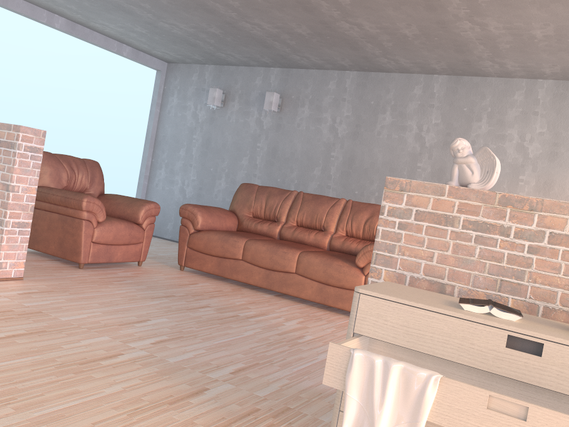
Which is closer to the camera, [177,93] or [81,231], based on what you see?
[81,231]

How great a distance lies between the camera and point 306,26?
5.12 meters

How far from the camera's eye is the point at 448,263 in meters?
2.31

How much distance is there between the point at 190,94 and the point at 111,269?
3541 millimetres

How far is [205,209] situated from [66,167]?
134cm

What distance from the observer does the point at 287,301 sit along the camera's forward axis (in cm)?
480

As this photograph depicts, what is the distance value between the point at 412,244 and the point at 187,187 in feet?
18.3

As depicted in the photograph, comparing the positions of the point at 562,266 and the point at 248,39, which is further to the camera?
the point at 248,39

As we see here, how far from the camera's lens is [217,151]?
7.42 m

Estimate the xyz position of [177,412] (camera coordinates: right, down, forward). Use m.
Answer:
(-0.42, 0.77, 2.16)

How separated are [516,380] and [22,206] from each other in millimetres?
3276

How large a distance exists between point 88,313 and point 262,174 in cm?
398

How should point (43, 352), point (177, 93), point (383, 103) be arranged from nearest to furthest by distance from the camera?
point (43, 352) → point (383, 103) → point (177, 93)

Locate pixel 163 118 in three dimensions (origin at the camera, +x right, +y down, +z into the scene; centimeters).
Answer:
(-172, -136, 790)

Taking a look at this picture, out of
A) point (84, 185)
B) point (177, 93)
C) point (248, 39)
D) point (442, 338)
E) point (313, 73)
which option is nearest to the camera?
point (442, 338)

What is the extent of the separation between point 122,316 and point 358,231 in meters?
2.58

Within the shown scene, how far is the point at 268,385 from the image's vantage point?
2.63 metres

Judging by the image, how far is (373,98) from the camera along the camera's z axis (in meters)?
6.39

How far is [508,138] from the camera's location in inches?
223

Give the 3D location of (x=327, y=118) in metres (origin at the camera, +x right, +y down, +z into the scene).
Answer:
(0.52, -1.14, 6.66)

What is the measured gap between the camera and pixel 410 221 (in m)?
2.40

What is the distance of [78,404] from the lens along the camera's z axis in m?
2.08

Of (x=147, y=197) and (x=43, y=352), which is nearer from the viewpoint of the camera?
(x=43, y=352)
